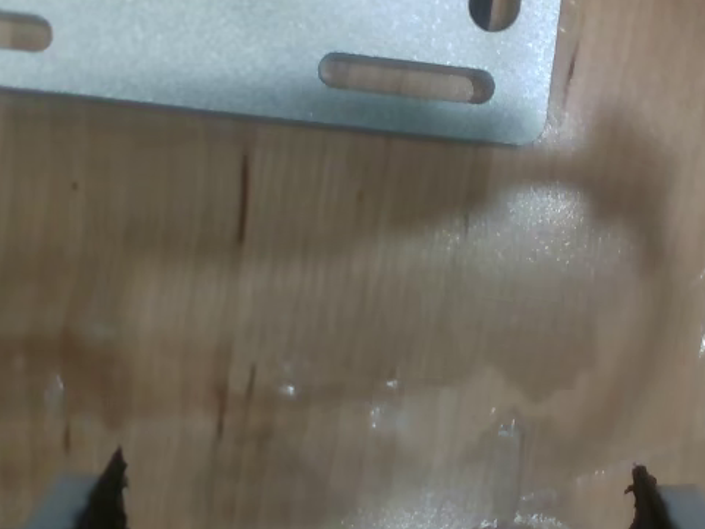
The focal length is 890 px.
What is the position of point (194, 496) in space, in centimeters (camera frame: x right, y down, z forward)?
(-3.1, 4.5, 17.6)

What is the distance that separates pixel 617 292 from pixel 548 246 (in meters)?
0.017

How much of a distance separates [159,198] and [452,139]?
0.056m

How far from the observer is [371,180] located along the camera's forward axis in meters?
0.170

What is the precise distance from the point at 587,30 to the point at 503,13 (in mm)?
18

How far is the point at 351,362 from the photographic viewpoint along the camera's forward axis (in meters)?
0.175

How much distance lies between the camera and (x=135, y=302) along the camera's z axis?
0.170 meters

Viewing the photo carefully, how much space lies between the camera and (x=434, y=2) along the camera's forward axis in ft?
0.532

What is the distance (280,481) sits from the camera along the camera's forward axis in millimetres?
177

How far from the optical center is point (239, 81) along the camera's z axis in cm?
16.2

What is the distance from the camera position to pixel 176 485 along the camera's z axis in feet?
0.577

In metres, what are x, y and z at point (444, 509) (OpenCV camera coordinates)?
(0.019, 0.050, 0.180)

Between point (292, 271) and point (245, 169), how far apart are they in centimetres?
2.1

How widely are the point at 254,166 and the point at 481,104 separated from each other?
0.044 meters

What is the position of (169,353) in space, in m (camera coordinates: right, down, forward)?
(-0.035, 0.017, 0.172)

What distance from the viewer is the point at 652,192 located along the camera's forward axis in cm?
17.4

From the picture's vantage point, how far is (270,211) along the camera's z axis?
6.69 inches

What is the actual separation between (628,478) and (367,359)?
60 mm
